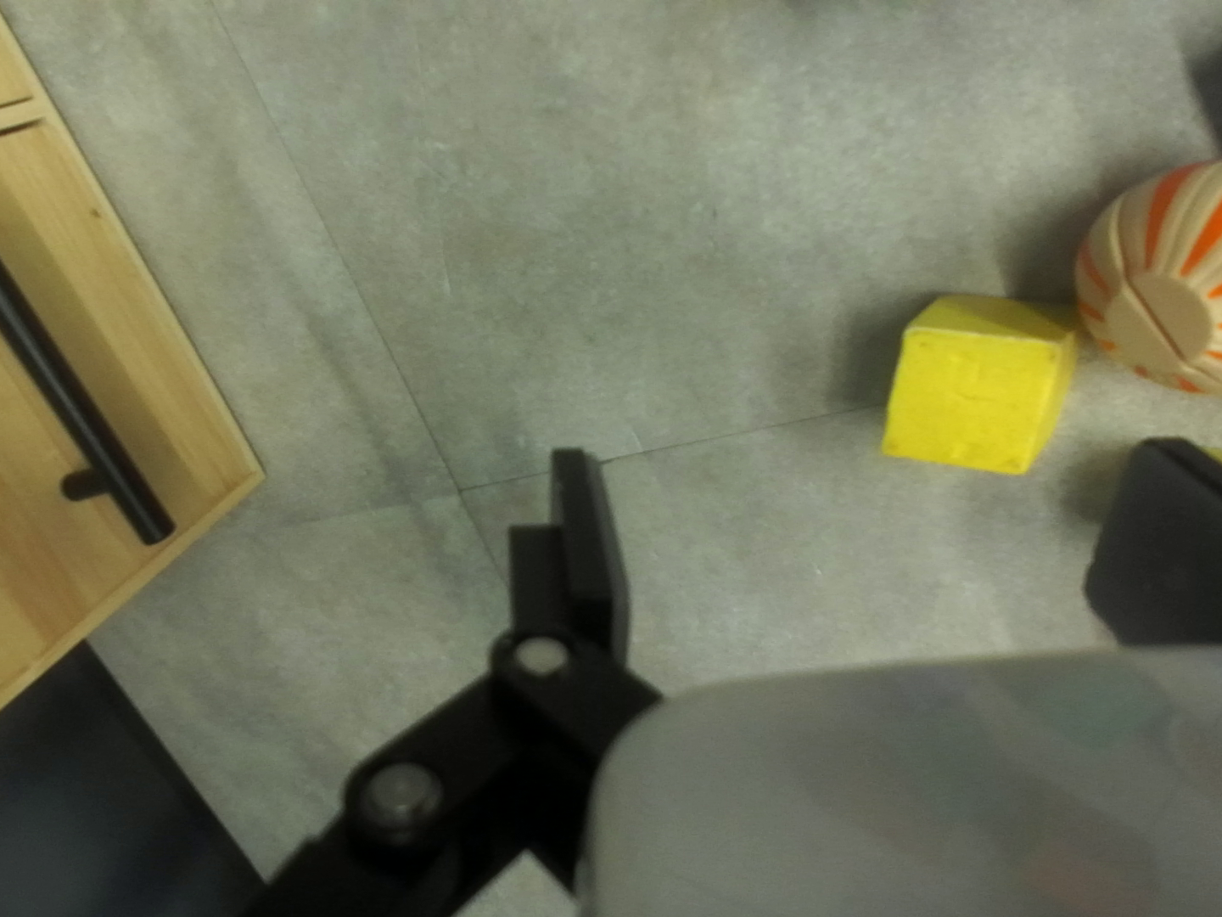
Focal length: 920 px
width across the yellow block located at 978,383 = 0.04 metres
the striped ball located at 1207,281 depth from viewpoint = 0.19 metres
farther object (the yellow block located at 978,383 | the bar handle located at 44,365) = the bar handle
